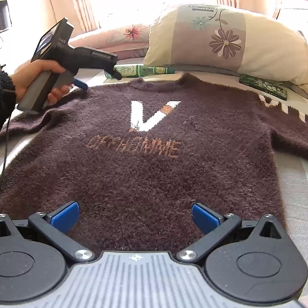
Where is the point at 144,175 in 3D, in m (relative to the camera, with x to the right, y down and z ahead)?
(-0.011, 0.025, 0.211)

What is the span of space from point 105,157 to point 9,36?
216.2cm

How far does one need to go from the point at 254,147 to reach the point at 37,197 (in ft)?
1.02

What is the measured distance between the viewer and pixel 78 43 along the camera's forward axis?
2.488 feet

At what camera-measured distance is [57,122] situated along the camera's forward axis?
1.091 feet

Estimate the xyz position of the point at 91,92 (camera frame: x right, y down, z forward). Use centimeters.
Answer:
(-16.6, -16.9, 44.0)

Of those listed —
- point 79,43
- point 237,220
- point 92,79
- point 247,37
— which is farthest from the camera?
point 79,43

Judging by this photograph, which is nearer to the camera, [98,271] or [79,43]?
[98,271]

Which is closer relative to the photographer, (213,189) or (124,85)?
(213,189)

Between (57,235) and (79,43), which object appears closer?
(57,235)

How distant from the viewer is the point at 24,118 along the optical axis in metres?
0.36

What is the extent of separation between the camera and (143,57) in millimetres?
779

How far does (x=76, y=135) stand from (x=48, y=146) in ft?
0.19

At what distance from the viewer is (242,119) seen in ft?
0.91

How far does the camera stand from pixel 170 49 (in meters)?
0.51

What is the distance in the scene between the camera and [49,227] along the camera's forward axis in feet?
0.22

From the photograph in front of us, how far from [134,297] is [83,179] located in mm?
199

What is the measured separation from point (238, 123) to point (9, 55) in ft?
7.14

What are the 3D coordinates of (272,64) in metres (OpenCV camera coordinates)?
(0.377, -0.279, 0.404)

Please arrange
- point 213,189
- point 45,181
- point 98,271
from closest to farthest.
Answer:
point 98,271 < point 213,189 < point 45,181

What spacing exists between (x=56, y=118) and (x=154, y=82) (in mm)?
261

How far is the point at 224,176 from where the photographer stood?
0.20 meters

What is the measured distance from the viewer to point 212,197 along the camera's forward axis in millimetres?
180
